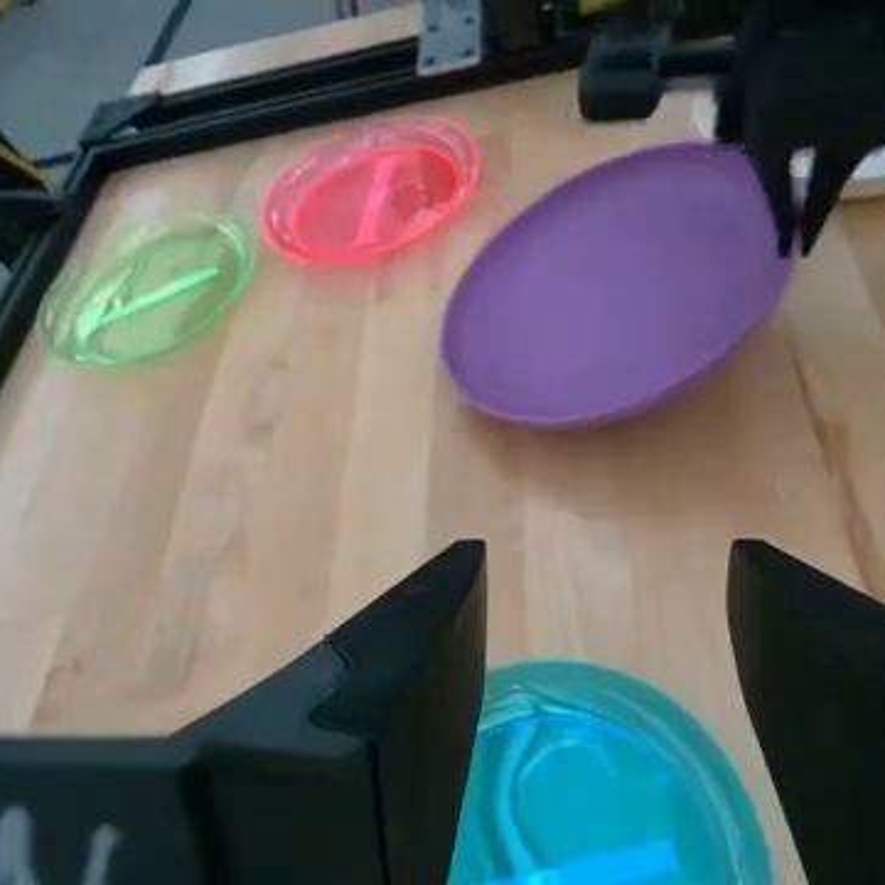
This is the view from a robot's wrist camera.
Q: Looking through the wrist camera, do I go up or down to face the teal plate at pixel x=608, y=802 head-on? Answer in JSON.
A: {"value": "down"}
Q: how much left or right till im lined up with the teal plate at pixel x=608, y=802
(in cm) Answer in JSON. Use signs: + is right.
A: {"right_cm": 1.7}
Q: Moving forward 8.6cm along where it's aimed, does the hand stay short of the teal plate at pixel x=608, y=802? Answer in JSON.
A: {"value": true}
